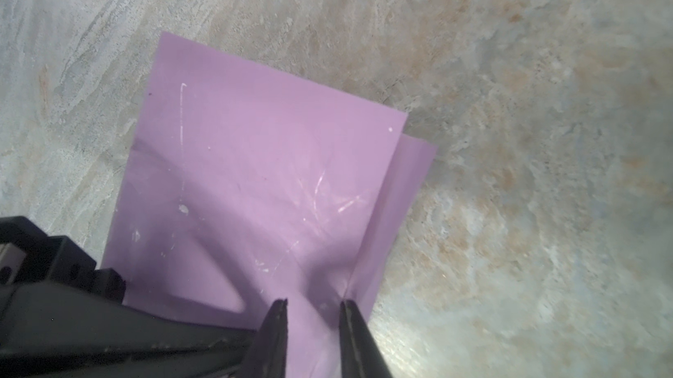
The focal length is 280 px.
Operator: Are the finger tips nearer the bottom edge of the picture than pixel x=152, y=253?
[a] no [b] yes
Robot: [b] yes
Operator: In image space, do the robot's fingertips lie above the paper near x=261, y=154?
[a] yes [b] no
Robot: [b] no
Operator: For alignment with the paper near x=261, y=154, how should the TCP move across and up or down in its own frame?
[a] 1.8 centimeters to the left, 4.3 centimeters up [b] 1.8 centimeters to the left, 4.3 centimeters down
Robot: [a] 1.8 centimeters to the left, 4.3 centimeters up
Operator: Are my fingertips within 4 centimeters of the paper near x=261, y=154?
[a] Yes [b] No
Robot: [b] No
